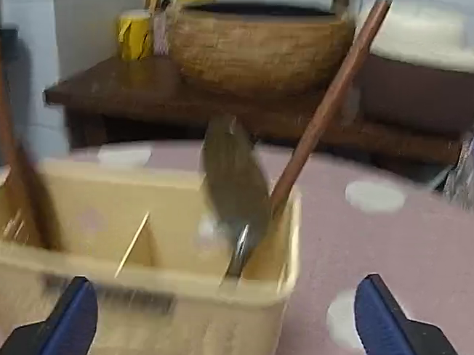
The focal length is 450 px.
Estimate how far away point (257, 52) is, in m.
0.73
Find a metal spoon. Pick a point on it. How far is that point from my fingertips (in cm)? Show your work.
Where the fingertips would meet: pixel (229, 288), depth ~ 12.9 cm
Metal spoon: pixel (238, 190), depth ~ 18.0 cm
Ahead = object depth - fingertip depth = 18.0 - 12.9 = 5.1 cm
Right of the fingertips ~ 0.4 cm
Down from the fingertips ~ -2.7 cm
Total distance = sqrt(ahead**2 + right**2 + down**2) = sqrt(5.1**2 + 0.4**2 + (-2.7)**2) = 5.8 cm
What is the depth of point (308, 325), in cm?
32.4
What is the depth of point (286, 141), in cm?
75.7
